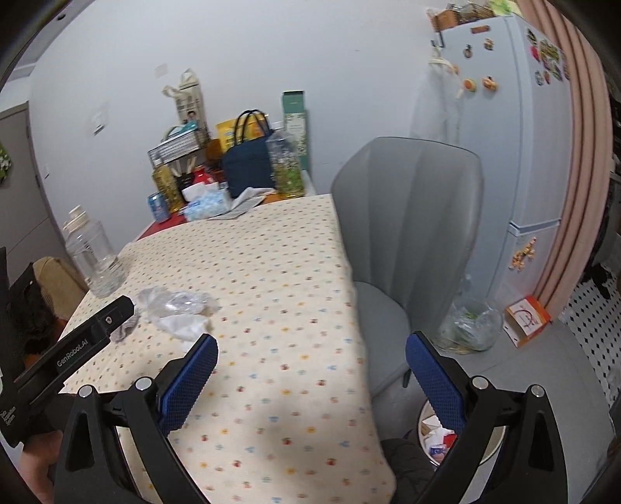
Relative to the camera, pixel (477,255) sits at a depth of 95.6 centimetres.
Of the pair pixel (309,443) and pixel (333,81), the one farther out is pixel (333,81).
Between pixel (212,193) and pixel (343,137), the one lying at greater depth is pixel (343,137).
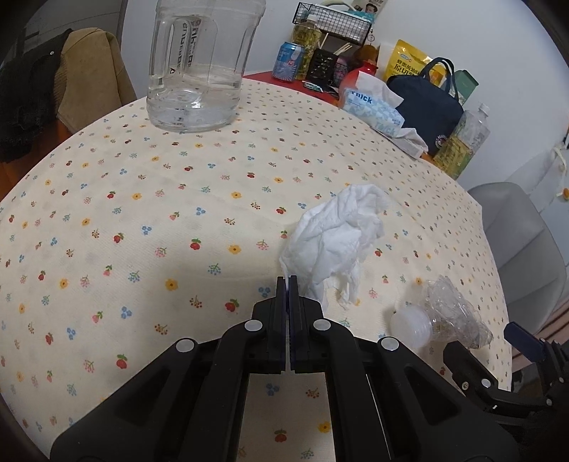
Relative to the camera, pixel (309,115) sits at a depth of 34.4 centimetres.
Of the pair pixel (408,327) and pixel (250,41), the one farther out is pixel (250,41).
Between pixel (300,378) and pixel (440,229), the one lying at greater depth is pixel (440,229).
